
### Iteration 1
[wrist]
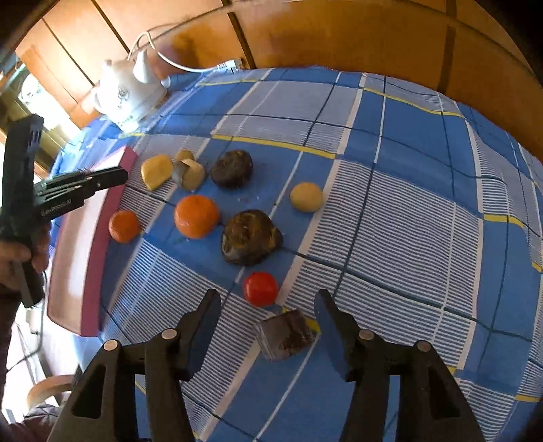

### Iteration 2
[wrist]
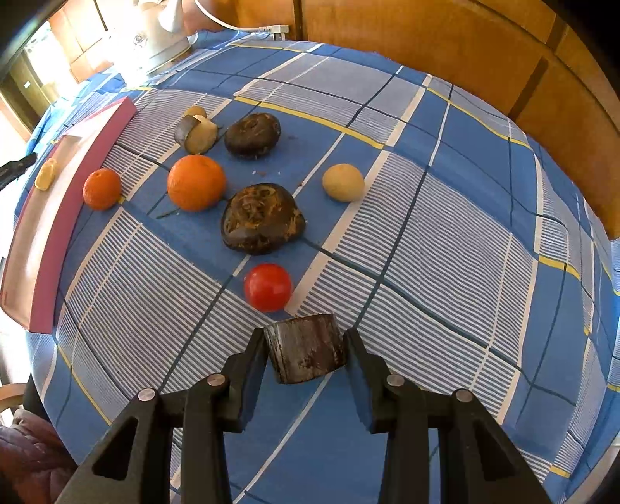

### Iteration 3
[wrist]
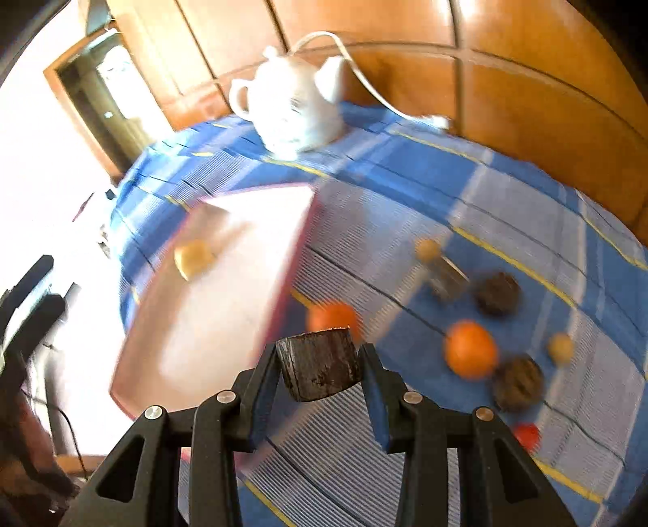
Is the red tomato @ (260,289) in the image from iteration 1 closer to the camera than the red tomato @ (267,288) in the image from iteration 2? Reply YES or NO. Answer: NO
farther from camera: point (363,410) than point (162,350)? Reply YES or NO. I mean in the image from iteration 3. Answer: NO
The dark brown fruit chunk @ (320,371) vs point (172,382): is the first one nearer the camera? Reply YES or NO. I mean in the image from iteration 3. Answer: YES
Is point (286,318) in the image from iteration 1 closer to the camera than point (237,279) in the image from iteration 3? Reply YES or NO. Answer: YES
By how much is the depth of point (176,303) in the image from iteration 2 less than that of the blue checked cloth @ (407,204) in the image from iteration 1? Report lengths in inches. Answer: 0.8 in
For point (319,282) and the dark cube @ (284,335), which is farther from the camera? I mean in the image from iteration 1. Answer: point (319,282)
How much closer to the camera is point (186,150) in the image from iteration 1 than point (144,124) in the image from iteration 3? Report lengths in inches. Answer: 97.8 in
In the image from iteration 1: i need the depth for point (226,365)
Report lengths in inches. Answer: 5.6 in
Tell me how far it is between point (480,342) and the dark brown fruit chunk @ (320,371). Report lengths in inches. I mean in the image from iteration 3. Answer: 4.6 in
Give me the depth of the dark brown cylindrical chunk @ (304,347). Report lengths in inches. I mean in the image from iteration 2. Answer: 3.9 in
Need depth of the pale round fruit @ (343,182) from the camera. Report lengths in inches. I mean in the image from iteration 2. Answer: 5.6 in
